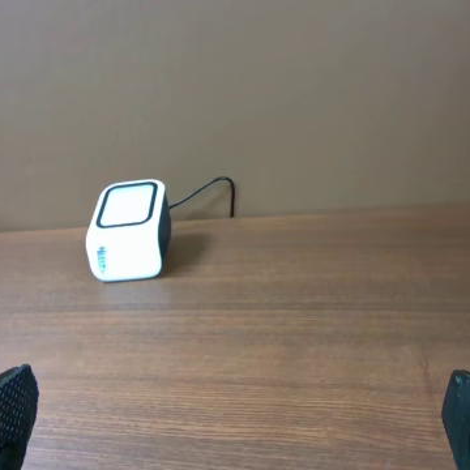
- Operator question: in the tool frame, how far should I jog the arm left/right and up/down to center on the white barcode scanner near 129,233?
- left 0.131 metres; down 0.134 metres
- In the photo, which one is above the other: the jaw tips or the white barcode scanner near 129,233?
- the white barcode scanner near 129,233
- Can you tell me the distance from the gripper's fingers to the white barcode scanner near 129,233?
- roughly 0.422 metres
